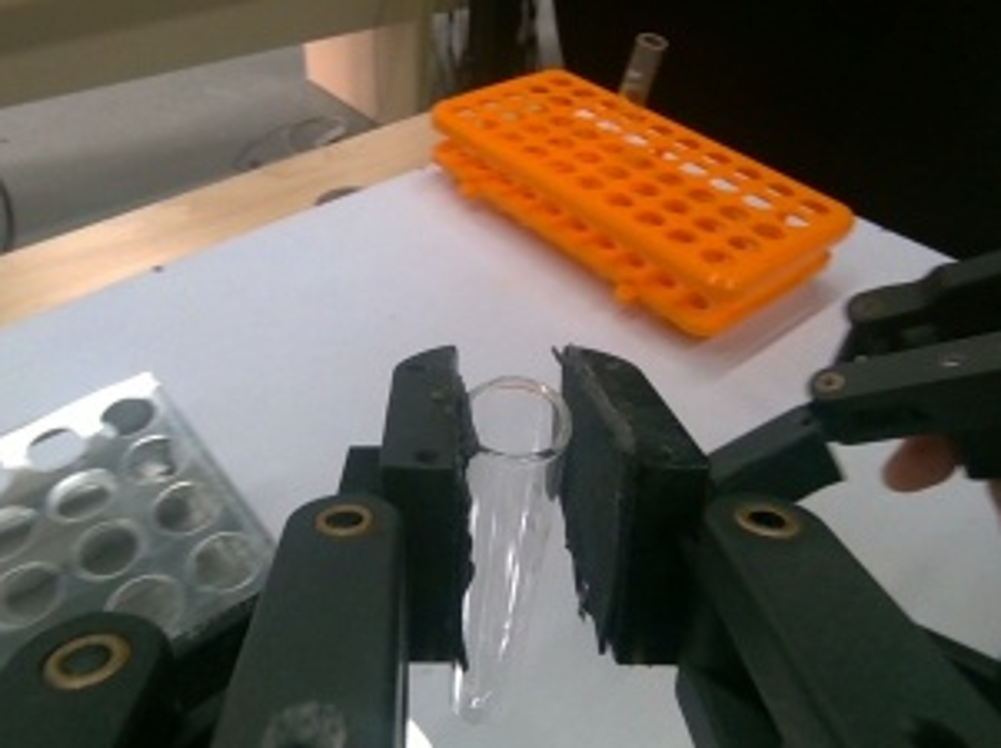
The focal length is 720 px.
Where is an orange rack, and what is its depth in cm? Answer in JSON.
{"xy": [673, 214], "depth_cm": 39.0}
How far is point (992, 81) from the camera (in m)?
0.823
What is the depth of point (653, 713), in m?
0.250
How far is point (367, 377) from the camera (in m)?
0.362
